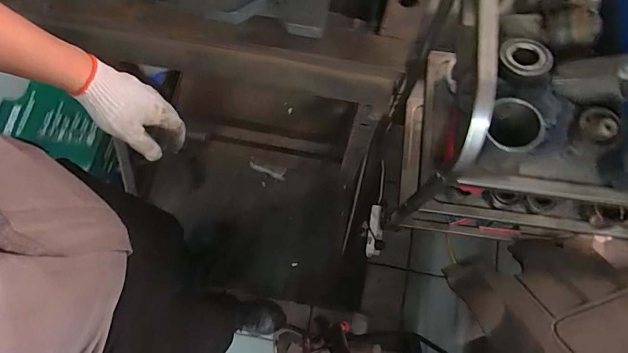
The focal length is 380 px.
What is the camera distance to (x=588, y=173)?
2.175 ft

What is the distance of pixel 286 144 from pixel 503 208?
2.363ft

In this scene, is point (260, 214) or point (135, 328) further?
point (260, 214)

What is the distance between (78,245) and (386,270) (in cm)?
120.1

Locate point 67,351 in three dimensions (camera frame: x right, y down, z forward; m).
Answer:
(-0.224, 0.159, 0.343)

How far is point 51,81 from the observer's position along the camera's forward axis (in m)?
0.419

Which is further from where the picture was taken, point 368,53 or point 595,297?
point 595,297

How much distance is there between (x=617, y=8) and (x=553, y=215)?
478 mm

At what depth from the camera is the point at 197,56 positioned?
677 mm

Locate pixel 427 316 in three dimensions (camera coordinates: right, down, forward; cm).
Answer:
(40.5, 49.9, 134.6)

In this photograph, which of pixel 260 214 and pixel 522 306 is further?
pixel 260 214

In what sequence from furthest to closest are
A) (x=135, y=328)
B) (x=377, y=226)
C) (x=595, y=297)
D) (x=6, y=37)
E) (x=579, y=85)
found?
(x=377, y=226), (x=595, y=297), (x=579, y=85), (x=135, y=328), (x=6, y=37)

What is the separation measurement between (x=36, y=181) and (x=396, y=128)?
3.961 feet

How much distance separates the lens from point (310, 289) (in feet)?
4.261

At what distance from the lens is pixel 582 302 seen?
0.970 m

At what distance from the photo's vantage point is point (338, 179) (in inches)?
52.38

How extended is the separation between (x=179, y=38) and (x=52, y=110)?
78.0cm

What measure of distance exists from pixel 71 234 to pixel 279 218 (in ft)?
3.494

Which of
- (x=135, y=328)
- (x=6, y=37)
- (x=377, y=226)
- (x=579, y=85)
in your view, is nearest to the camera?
(x=6, y=37)

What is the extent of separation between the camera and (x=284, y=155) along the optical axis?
52.97 inches

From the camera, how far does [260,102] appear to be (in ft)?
4.779

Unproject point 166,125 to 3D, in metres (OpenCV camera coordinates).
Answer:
(-0.199, -0.068, 0.510)

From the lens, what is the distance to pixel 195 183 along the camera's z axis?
4.446ft
